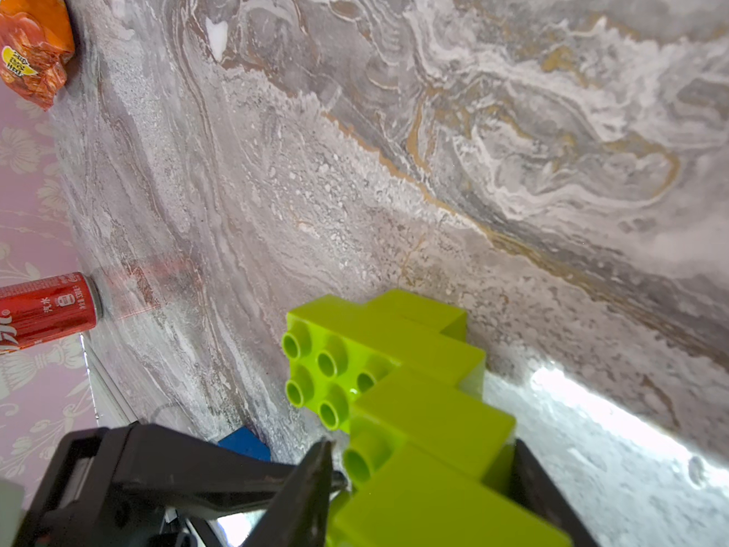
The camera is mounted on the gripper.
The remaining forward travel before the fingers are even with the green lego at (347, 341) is 0.026 m.
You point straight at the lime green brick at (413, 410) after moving 0.000 m to the left and 0.019 m up.
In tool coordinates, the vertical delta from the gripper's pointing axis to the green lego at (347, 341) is 0.015 m up.
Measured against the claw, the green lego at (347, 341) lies left.
